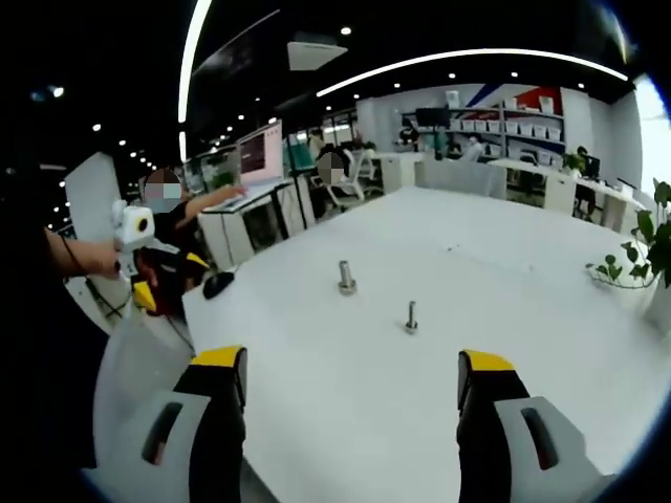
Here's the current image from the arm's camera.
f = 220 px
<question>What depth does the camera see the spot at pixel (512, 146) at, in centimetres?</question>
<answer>271.9 centimetres.</answer>
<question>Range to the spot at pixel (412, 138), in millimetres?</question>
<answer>Roughly 3455 millimetres from the viewpoint.</answer>
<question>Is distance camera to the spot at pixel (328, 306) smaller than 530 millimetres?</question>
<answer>yes</answer>
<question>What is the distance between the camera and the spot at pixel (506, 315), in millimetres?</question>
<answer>About 297 millimetres from the camera.</answer>
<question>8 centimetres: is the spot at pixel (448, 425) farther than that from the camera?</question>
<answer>yes</answer>
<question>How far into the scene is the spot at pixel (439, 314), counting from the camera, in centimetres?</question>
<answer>About 34.2 centimetres.</answer>
